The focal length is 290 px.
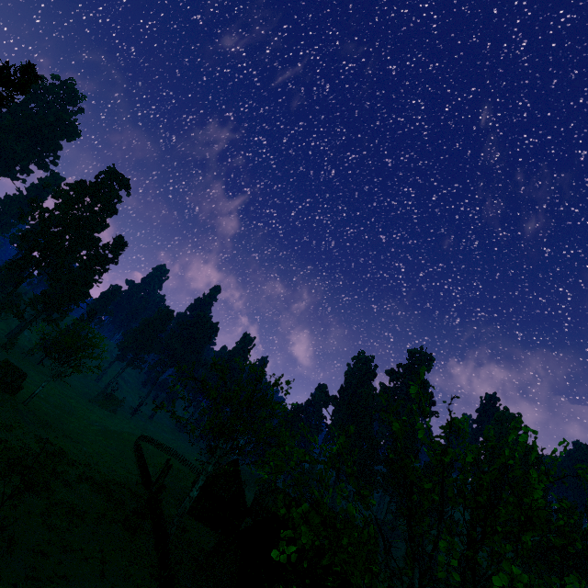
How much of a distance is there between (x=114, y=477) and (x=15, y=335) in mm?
49186

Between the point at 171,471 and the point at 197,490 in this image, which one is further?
the point at 171,471

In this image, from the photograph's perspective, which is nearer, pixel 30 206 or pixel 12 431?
pixel 12 431

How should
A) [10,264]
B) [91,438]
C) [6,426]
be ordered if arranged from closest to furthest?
[6,426]
[91,438]
[10,264]

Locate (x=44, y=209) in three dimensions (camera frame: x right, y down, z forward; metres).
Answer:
(-53.64, -18.08, 63.22)

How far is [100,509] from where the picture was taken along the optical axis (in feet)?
76.6

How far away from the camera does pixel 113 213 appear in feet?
227

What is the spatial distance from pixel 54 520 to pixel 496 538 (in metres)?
26.0

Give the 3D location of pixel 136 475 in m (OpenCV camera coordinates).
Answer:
(-19.93, 22.95, 37.19)

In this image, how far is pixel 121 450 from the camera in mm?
43000

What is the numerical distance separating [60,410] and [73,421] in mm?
3279

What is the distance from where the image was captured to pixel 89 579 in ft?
55.8

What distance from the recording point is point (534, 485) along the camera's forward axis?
253 inches

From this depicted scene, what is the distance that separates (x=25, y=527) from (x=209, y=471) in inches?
487

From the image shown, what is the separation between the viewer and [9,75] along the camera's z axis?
3014cm

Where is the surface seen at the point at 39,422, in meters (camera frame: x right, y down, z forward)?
(-27.45, 13.80, 31.66)

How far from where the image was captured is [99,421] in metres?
54.1

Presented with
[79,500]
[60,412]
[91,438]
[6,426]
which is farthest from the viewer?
[60,412]

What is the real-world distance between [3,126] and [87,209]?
44214mm

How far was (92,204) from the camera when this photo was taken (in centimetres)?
6625

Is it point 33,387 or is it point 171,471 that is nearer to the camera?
point 33,387

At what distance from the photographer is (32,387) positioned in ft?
152

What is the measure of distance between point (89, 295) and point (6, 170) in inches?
1802
